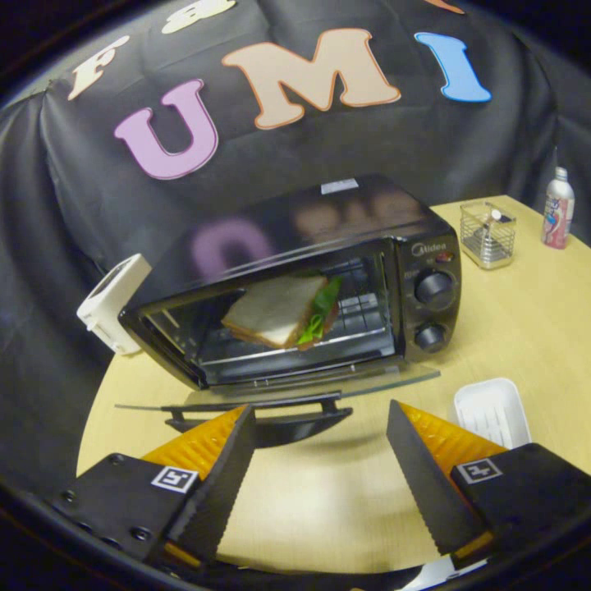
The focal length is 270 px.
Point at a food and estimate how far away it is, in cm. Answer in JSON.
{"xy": [280, 317], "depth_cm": 29.2}
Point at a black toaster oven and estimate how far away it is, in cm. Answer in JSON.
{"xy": [350, 228], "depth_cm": 21.7}
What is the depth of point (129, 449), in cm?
28.3
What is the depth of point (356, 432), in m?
0.27
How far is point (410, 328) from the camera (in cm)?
26.5
